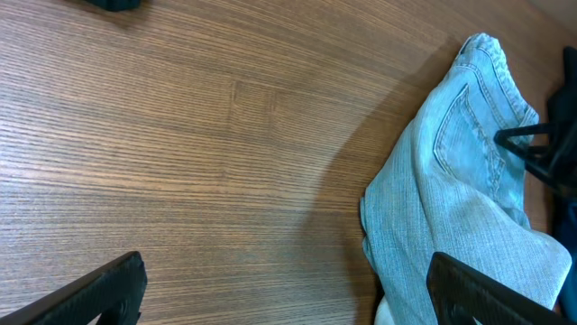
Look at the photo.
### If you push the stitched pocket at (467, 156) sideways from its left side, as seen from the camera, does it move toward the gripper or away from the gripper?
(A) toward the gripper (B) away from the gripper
B

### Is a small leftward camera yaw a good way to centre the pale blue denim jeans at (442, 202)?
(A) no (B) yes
A

